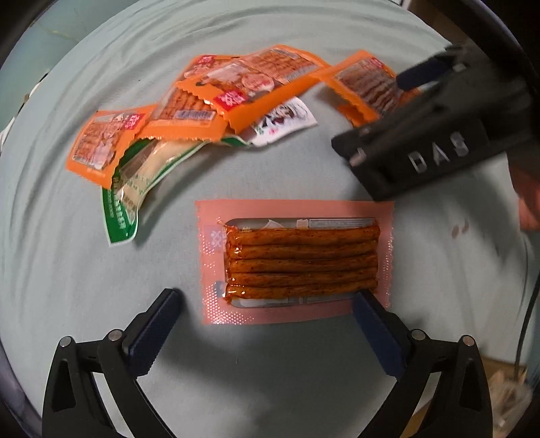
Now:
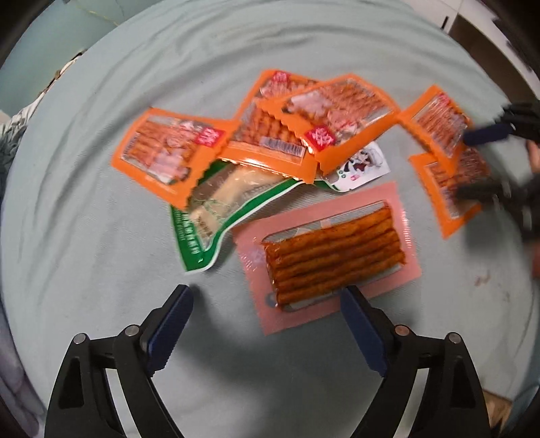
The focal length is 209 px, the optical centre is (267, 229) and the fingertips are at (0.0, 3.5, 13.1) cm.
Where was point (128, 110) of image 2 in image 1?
[79, 116]
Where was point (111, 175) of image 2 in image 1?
[65, 177]
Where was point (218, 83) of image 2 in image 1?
[151, 76]
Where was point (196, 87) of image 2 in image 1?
[134, 85]
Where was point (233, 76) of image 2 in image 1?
[165, 68]
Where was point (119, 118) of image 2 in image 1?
[72, 125]
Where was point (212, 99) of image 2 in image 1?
[145, 92]
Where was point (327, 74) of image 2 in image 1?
[253, 49]
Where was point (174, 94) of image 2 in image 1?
[116, 95]
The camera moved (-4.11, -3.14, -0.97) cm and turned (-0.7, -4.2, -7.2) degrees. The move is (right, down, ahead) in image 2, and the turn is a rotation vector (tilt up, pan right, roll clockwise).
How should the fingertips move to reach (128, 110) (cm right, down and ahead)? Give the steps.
Match in image 1: (79, 116)
Lens distortion: too large to triangulate
Estimated depth ~ 17.2 cm
Right of the camera ~ -16.1 cm
Down from the camera ~ -13.8 cm
From the fingertips = (right, down, depth) - fingertips = (-16.1, -13.8, 17.2) - (0.0, 3.5, 13.1) = (-16.1, -17.3, 4.1) cm
Between the fingers? no
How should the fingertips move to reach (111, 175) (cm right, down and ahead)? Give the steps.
Match in image 1: (65, 177)
Lens distortion: too large to triangulate
Estimated depth ~ 15.6 cm
Right of the camera ~ -15.2 cm
Down from the camera ~ -5.2 cm
From the fingertips = (right, down, depth) - fingertips = (-15.2, -5.2, 15.6) - (0.0, 3.5, 13.1) = (-15.2, -8.7, 2.5) cm
Between the fingers? no
